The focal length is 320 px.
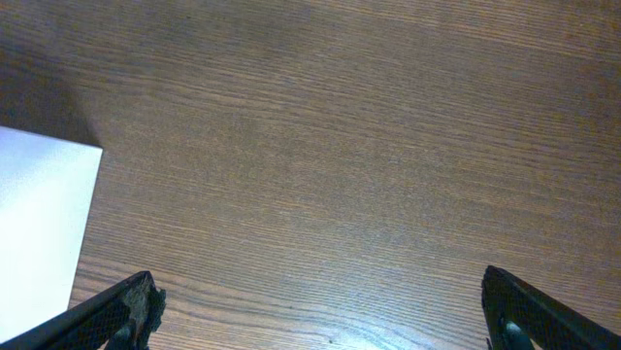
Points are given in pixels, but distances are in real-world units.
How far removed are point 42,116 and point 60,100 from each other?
0.064 ft

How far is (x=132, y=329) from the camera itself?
0.273 ft

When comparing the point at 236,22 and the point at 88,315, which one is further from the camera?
the point at 236,22

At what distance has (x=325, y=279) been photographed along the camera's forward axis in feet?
0.85

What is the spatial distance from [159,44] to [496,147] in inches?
11.91

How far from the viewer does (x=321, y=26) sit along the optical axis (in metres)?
0.27

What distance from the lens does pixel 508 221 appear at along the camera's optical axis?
0.27 m

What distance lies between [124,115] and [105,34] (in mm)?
72

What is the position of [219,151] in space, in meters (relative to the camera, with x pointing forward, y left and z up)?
(0.262, 0.073, 0.019)

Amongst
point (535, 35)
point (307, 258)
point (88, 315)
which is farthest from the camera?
point (535, 35)

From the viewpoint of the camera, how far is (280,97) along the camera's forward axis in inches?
10.51

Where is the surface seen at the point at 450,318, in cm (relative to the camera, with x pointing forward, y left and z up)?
(26.1, -11.9, -12.0)

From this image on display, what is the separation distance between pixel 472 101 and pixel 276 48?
17.6 cm

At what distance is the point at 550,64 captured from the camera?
0.914 feet

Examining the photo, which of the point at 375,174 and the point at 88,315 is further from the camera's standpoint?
the point at 375,174

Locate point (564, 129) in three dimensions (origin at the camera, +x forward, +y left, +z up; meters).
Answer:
(0.275, -0.226, 0.039)

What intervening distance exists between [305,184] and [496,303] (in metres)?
0.19

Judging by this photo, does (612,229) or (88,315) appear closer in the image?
(88,315)

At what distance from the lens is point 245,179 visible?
261mm

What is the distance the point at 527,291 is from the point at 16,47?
0.37 m

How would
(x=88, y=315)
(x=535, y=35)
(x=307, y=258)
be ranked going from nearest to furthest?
(x=88, y=315), (x=307, y=258), (x=535, y=35)

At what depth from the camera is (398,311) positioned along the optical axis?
259mm

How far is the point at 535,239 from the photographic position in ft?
0.88
